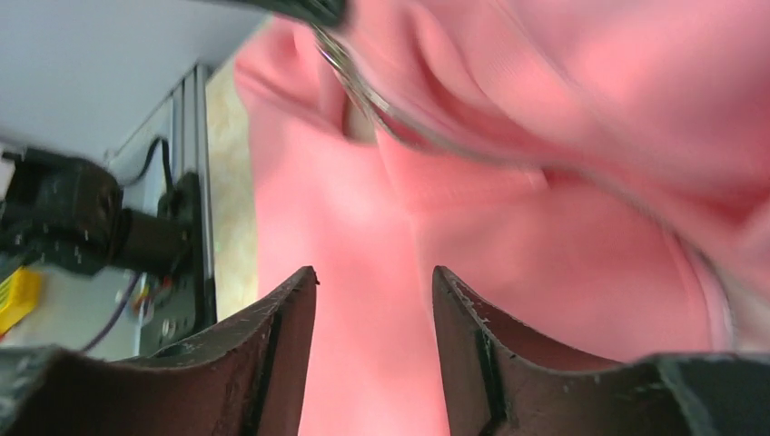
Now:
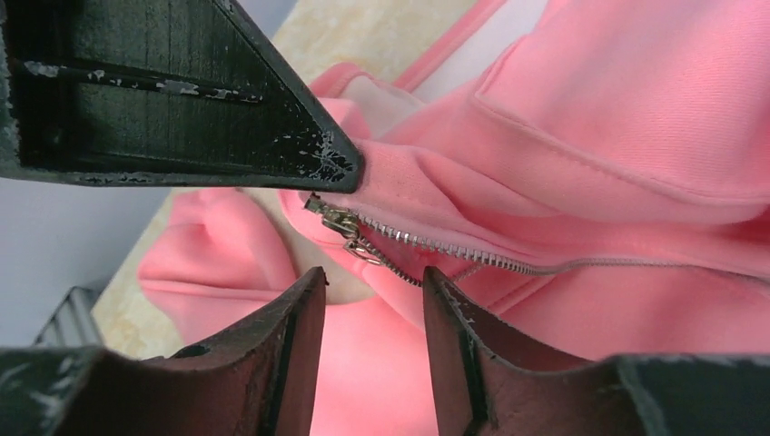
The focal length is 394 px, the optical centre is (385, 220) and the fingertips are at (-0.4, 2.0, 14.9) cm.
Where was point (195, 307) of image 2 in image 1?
[260, 108]
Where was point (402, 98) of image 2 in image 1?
out of view
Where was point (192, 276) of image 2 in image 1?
[271, 80]
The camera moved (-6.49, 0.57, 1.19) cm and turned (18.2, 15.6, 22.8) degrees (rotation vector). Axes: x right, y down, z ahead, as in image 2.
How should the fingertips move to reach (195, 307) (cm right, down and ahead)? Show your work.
Same point in image 1: (260, 108)
Lens distortion: small
With the camera's turn undone = (260, 108) rotated by (-18.2, -15.6, -22.8) degrees = (119, 314)
Disparity in x = 119 - 195 = -76 px
Pixels from centre = 119 - 385 = -266 px
Depth = (focal length × move right - pixels from centre × move ahead) / disparity = (394 × (-6.49) - (-266) × 1.19) / (-76) = (-2557.06 - (-316.54)) / (-76) = -2240.52 / (-76) = 29.5 cm
Right of the camera = (x - centre x) × depth / focal length = (195 - 385) × 29.5 / 394 = -14.2 cm
Down from the camera = (y - centre y) × depth / focal length = (307 - 220) × 29.5 / 394 = 6.5 cm
From the fingertips = (right, down, depth) - fingertips = (-14.2, 6.5, 29.5) - (-0.4, 2.0, 14.9) = (-13.8, 4.5, 14.6) cm
Between the fingers? no
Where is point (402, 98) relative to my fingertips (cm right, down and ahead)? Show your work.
Same point in image 1: out of view, so can't triangulate
Depth by eye ≈ 29.9 cm
Right of the camera = (x - centre x) × depth / focal length = (402 - 385) × 29.9 / 394 = 1.3 cm
Down from the camera = (y - centre y) × depth / focal length = (98 - 220) × 29.9 / 394 = -9.3 cm
From the fingertips = (right, down, depth) - fingertips = (1.3, -9.3, 29.9) - (-0.4, 2.0, 14.9) = (1.7, -11.3, 15.0) cm
Between the fingers? no
